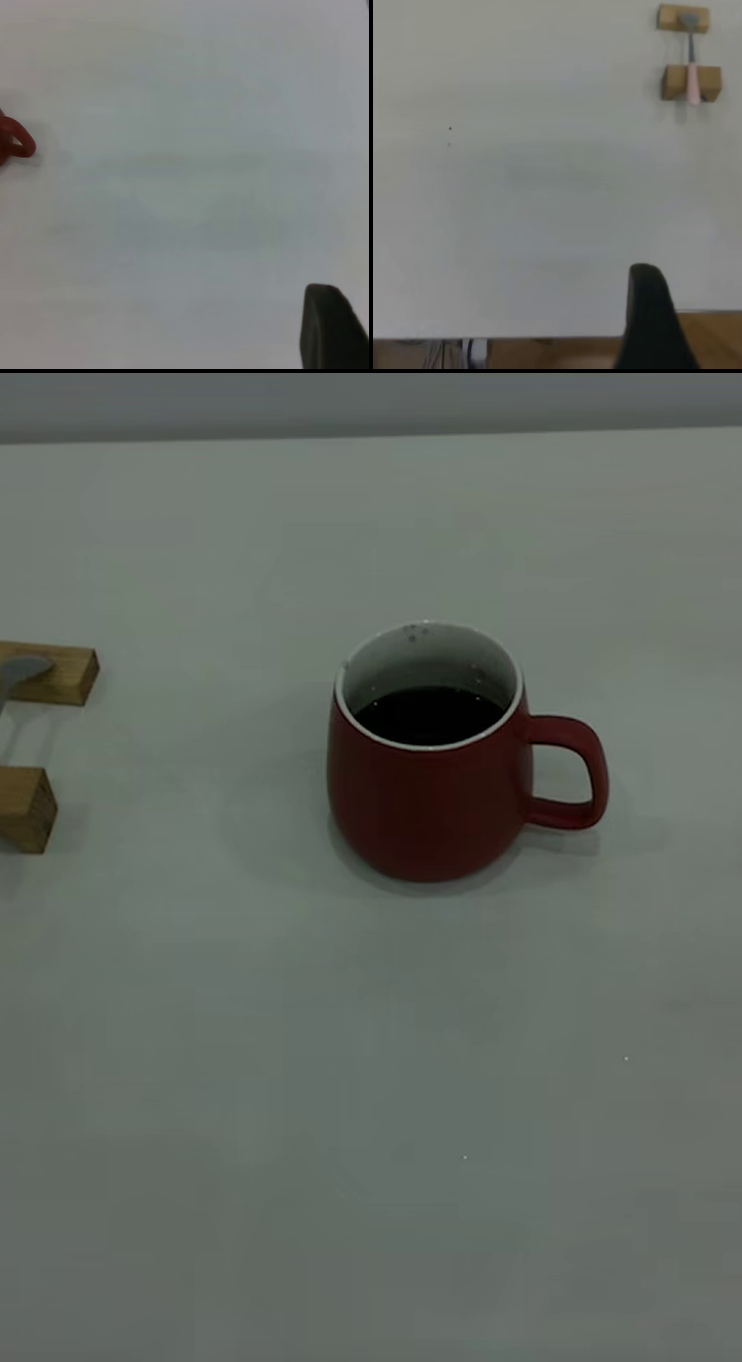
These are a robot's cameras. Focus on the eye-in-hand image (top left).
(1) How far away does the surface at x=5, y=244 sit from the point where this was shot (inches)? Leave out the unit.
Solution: 19.5
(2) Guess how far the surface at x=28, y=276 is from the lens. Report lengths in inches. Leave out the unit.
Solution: 18.8
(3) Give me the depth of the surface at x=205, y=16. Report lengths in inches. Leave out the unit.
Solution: 26.1
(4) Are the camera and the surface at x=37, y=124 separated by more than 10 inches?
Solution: Yes.
